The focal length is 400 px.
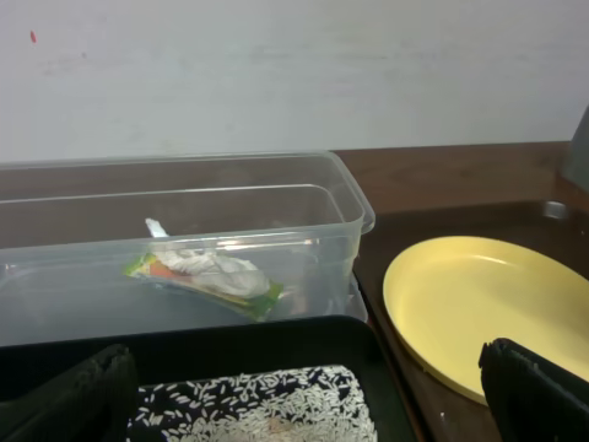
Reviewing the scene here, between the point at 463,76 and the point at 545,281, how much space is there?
0.37 metres

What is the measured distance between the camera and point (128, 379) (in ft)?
0.31

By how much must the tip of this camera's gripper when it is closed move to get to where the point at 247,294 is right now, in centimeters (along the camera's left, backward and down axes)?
(3.4, -17.7, 1.6)

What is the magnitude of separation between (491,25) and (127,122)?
535 mm

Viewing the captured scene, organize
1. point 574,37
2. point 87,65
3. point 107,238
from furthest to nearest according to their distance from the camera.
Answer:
1. point 574,37
2. point 87,65
3. point 107,238

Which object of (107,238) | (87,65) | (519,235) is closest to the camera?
(107,238)

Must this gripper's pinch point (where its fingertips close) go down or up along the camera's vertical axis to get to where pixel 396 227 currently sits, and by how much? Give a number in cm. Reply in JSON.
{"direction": "up", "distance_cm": 2.6}

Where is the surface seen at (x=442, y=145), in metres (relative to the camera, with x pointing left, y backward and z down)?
(-0.245, -0.651, -0.125)

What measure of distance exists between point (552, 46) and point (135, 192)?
635 mm

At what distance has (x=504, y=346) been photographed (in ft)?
0.27

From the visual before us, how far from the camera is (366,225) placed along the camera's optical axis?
26.0 cm

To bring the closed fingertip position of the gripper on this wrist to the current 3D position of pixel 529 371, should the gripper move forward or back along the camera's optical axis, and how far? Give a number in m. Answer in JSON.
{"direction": "back", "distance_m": 0.023}

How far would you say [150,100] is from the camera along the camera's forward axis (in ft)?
1.78

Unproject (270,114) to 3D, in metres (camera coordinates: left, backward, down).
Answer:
(0.034, -0.579, -0.153)

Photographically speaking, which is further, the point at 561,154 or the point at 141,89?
the point at 561,154

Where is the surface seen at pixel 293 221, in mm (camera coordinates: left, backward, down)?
(0, -392, 1)

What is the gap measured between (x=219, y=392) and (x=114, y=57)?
1.451 feet

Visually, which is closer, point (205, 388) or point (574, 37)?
point (205, 388)

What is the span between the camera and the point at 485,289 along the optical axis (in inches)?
13.72

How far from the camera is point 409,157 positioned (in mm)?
606

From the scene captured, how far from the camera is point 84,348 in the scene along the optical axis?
24.9 cm

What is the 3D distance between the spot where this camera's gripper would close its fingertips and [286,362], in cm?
19.3

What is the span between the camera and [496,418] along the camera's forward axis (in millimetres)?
83

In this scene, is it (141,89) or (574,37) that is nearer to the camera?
(141,89)

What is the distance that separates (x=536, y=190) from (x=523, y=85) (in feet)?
0.66

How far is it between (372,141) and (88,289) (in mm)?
482

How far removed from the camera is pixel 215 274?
0.843 feet
